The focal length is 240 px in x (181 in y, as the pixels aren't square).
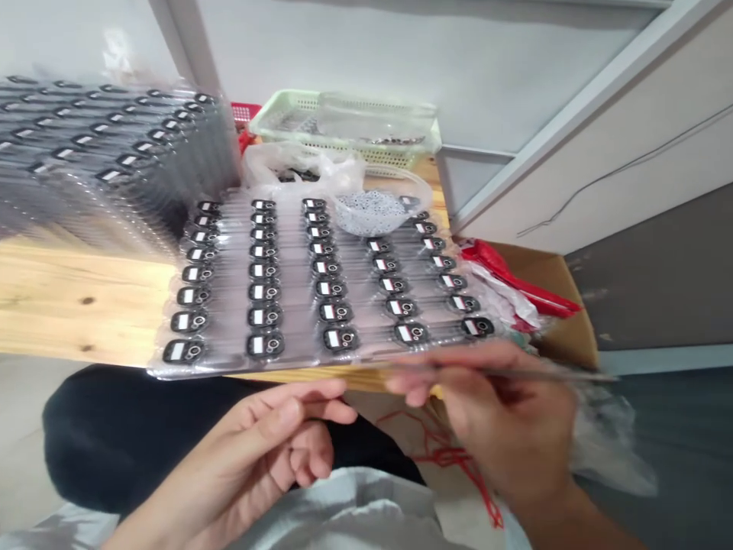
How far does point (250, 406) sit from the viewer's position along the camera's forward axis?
0.516 feet

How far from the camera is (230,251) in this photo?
25.7 centimetres

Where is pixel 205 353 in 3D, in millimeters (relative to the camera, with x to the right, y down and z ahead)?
(-144, 95, 194)

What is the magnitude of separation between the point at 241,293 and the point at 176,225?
0.163m

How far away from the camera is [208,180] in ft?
1.075

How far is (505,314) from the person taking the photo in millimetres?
868

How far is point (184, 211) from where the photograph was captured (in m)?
0.273

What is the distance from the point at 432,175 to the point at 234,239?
0.545 metres

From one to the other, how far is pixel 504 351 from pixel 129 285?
1.427 feet

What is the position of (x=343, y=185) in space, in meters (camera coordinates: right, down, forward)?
(-0.039, -0.197, 0.396)

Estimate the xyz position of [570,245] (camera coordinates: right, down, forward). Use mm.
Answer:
(688, -139, 1003)

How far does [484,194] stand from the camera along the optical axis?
823 millimetres

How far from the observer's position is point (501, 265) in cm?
85.9

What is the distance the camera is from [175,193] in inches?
10.13

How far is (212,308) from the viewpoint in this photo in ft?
0.715
